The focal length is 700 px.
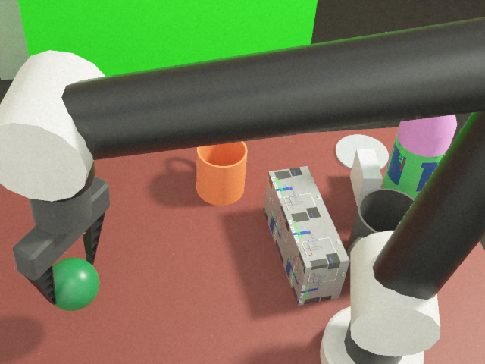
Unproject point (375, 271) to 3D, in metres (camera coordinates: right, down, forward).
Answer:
(0.149, 0.100, 0.785)

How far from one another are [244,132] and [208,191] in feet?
1.570

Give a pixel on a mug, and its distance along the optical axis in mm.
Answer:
(221, 178), 1057 mm

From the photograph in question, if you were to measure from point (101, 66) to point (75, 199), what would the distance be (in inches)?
61.74

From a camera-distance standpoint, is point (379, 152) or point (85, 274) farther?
point (379, 152)

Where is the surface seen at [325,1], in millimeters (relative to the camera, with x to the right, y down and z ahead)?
(375, -813, 3170)

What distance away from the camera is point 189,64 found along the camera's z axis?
629 millimetres

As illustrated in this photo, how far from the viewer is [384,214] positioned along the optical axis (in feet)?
3.394

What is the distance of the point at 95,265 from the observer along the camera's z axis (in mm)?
1007

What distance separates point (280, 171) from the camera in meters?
1.037

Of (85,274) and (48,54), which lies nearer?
(48,54)

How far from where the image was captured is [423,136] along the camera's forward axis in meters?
0.962

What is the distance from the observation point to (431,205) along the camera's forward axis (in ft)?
2.239

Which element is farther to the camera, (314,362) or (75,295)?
(314,362)

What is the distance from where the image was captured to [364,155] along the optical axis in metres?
1.107

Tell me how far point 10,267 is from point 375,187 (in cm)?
55.5

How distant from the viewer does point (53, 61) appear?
67.0cm

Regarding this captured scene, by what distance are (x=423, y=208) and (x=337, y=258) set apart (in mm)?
253
